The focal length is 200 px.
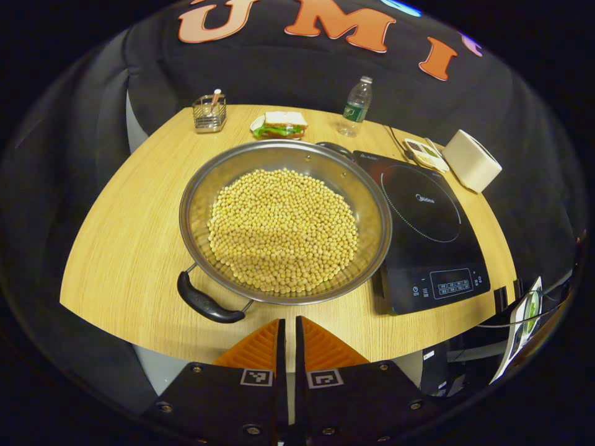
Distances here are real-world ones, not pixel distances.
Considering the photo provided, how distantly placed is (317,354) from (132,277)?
0.869 ft

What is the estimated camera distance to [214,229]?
238 mm

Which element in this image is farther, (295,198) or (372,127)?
(372,127)

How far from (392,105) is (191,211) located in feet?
2.437

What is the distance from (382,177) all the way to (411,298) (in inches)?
8.84

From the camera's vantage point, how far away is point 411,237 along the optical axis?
246 mm

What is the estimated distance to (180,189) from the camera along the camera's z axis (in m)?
0.301

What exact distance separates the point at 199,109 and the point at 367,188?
0.435 meters

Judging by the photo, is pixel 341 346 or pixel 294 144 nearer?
pixel 341 346

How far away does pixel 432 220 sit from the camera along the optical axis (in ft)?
0.899

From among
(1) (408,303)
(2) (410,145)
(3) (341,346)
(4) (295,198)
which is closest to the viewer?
(3) (341,346)

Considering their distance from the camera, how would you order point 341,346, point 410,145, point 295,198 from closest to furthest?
point 341,346 < point 295,198 < point 410,145

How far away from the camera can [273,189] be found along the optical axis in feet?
0.958

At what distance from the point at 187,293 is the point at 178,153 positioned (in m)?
0.366

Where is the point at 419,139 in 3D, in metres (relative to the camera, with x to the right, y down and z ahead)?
(0.472, -0.364, 0.589)

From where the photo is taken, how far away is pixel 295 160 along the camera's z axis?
30.5cm

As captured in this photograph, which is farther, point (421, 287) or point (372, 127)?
point (372, 127)

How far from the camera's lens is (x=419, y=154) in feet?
1.495

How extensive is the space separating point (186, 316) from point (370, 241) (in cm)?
25.0

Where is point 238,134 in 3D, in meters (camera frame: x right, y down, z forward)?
(-0.144, -0.252, 0.432)

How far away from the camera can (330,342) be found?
0.324 feet

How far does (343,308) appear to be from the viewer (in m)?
0.221

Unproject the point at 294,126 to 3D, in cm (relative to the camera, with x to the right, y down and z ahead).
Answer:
(-0.5, -25.3, 40.5)
